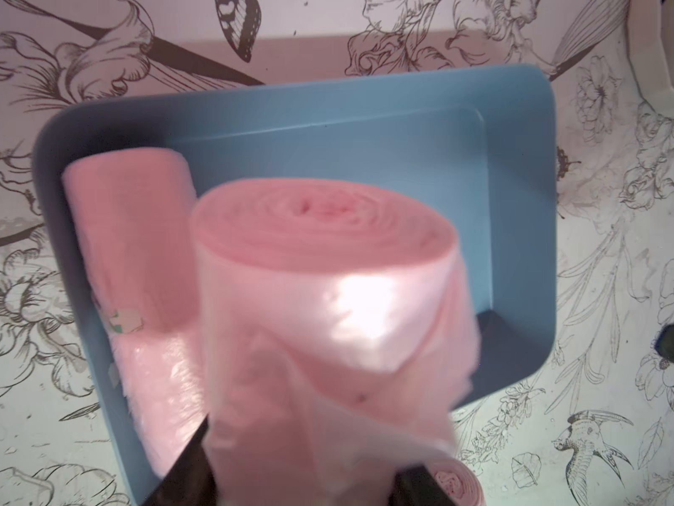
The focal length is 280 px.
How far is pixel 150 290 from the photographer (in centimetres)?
10.4

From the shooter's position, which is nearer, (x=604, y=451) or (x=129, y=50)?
(x=129, y=50)

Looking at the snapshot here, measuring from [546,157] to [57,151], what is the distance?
252mm

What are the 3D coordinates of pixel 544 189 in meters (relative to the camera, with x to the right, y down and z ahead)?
(0.127, -0.037, 0.195)

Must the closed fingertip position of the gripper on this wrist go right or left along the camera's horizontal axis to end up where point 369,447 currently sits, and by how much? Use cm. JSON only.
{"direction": "right", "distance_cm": 1.9}

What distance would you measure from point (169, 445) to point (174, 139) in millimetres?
136

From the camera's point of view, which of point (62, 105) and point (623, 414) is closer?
point (62, 105)

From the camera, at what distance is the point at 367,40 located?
173 mm

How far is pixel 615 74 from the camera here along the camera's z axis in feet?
0.851

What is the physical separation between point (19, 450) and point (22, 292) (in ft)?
0.266

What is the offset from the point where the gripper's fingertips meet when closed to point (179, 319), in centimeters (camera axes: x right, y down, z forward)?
(-5.3, -2.3, 1.6)

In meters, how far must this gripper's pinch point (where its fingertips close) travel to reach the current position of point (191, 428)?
0.061

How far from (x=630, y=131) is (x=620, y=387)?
0.770 feet

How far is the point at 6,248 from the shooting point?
0.381ft

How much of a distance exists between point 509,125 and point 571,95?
88 millimetres

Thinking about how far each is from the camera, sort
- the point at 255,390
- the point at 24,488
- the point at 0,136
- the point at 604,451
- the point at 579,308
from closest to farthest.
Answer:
the point at 255,390, the point at 0,136, the point at 24,488, the point at 579,308, the point at 604,451

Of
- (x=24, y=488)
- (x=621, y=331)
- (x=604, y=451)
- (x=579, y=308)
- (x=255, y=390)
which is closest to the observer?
(x=255, y=390)

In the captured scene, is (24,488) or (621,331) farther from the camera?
(621,331)

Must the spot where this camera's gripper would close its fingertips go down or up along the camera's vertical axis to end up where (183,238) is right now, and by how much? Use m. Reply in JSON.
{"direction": "up", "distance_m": 0.054}

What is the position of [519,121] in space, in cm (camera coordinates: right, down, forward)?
(11.4, -7.8, 19.6)

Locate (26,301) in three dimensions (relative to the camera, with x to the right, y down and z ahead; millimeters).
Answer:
(-155, 23, 122)

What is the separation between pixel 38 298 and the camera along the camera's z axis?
124 millimetres

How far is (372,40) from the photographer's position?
0.174 metres

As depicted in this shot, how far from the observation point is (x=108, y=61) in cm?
12.2

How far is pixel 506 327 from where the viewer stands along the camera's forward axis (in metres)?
0.237

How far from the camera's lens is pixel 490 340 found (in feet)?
0.767

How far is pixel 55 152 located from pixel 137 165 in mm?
33
